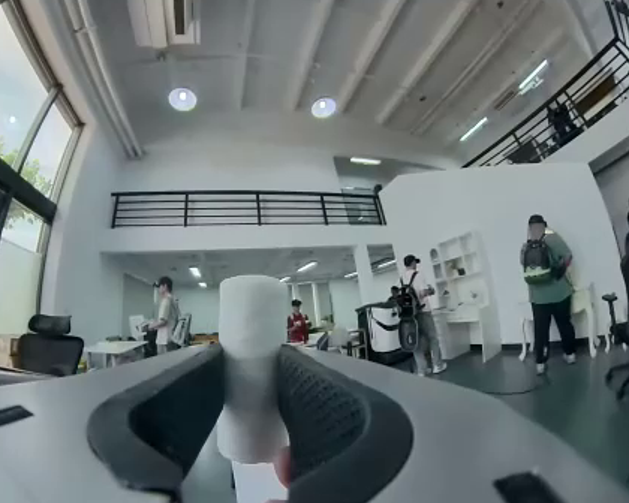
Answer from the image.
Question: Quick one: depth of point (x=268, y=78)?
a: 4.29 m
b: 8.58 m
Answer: a

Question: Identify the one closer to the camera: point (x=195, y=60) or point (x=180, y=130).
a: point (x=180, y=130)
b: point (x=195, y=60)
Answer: b

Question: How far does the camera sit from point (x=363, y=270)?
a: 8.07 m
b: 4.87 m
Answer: b

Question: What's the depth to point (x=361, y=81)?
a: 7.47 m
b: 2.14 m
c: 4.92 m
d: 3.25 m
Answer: c

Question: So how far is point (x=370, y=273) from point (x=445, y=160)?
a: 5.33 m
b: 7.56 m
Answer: a

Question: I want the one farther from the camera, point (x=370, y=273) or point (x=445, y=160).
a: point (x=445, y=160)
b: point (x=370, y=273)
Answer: a

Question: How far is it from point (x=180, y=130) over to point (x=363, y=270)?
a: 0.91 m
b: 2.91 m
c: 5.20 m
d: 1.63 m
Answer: c

